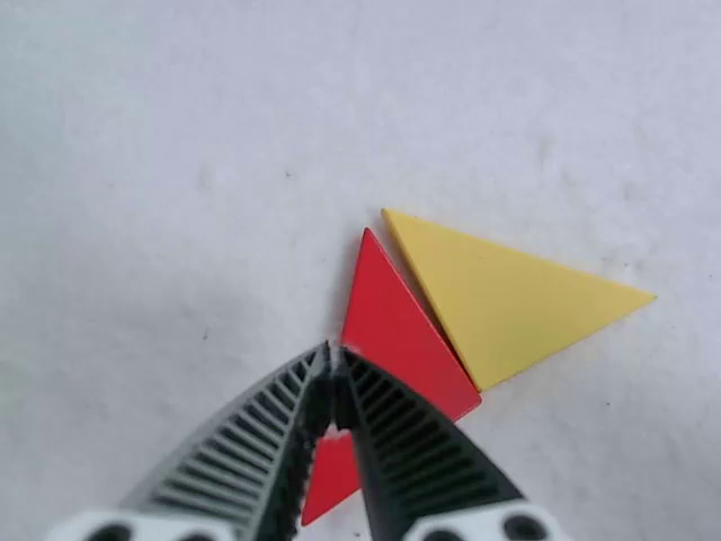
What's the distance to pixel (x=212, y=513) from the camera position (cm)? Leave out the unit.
7.9
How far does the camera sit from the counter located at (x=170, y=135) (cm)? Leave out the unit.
17.7
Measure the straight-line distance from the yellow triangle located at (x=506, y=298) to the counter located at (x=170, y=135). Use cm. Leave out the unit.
12.6
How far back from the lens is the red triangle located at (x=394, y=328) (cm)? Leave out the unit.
15.7
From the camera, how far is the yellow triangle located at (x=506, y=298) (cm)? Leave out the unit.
16.2
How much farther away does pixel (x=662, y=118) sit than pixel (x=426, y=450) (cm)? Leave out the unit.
9.1
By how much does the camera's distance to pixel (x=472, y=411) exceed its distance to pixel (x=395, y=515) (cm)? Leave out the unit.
8.5
